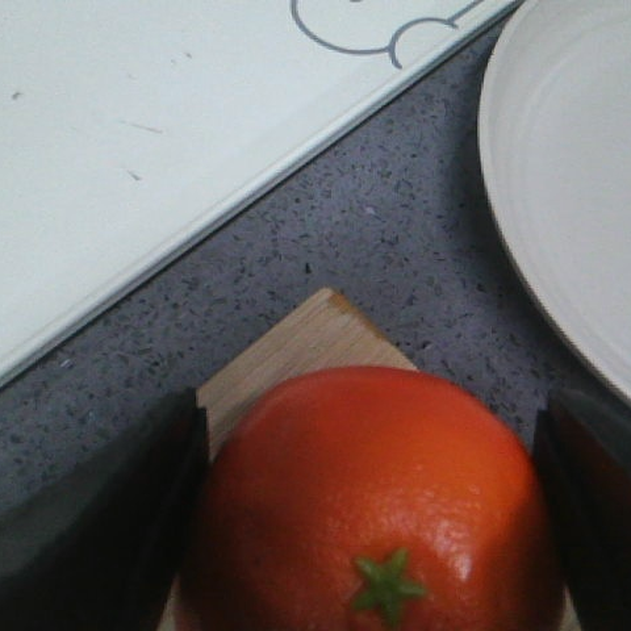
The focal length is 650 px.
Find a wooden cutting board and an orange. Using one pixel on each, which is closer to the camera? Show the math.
Wooden cutting board: pixel (325, 334), depth ≈ 17.1 cm
Orange: pixel (372, 500), depth ≈ 8.9 cm
Depths: 8.9 < 17.1
Closer to the camera: orange
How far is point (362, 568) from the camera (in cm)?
8.5
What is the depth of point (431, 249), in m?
0.20
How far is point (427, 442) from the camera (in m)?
0.10
